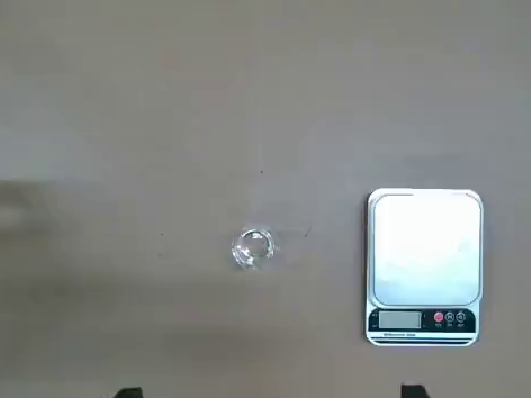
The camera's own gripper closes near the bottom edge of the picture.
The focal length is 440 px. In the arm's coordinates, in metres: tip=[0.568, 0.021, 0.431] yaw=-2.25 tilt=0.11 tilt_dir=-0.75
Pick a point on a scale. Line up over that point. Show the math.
Scale: pixel (425, 236)
Spot straight below the gripper: (292, 275)
Error right in the image ≈ 0.168 m
Error up in the image ≈ 0.050 m
Image right, in the arm's axes = (cos(yaw), sin(yaw)) = (cos(-2.25), sin(-2.25)) = (-0.628, -0.778)
Image up, in the arm's axes = (-sin(yaw), cos(yaw)) = (0.778, -0.628)
Move = error right × image right + error up × image up = 0.168 × (-0.628, -0.778) + 0.050 × (0.778, -0.628) = (-0.067, -0.162) m
Target = tip + move = (0.568, 0.021) + (-0.067, -0.162) = (0.501, -0.141) m
Length of the move = √((-0.067)² + (-0.162)²) = 0.175 m
Already lined up (within 0.02 m)? 0.175 ≥ 0.02, so no
